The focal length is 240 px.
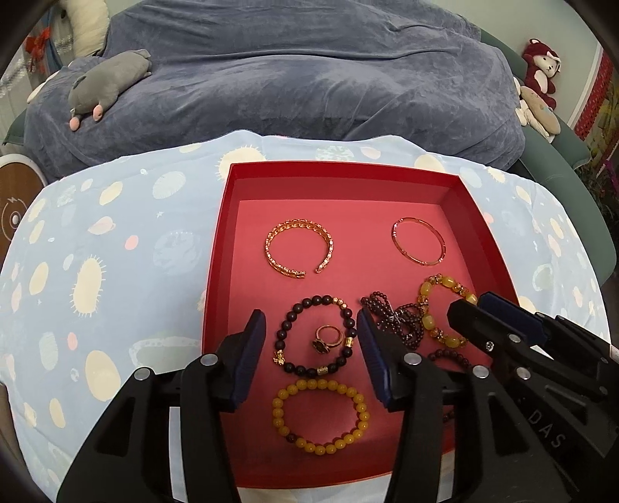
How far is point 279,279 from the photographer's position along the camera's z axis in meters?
0.192

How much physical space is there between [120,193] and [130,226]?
7.7cm

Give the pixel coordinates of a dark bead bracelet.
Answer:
(315,336)

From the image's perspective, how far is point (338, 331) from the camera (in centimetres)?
17.2

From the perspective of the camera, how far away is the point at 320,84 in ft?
1.907

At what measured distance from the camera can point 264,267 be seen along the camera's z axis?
0.197m

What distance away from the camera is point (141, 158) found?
0.273 metres

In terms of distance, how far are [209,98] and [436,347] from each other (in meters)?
0.759

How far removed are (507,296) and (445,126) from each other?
0.766m

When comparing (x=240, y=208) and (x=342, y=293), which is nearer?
(x=342, y=293)

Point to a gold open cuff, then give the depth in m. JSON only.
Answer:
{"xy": [300, 248], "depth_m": 0.210}

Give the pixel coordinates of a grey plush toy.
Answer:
[108,83]

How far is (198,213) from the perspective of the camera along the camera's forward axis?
0.224 metres

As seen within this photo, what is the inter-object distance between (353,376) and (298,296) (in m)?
0.075

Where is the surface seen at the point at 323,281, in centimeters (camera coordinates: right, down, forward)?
(1.1, 2.5, 19.5)

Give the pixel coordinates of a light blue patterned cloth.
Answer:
(97, 271)

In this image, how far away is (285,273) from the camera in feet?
0.631

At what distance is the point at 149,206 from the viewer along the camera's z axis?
22.5cm

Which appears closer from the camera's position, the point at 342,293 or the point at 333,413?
the point at 333,413

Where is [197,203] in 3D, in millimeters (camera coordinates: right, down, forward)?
(-119, -51, 230)

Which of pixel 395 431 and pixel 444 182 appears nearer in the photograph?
pixel 395 431

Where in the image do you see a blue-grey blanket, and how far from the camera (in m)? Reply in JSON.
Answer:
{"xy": [310, 77], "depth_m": 0.584}

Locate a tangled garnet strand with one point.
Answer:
[399,321]
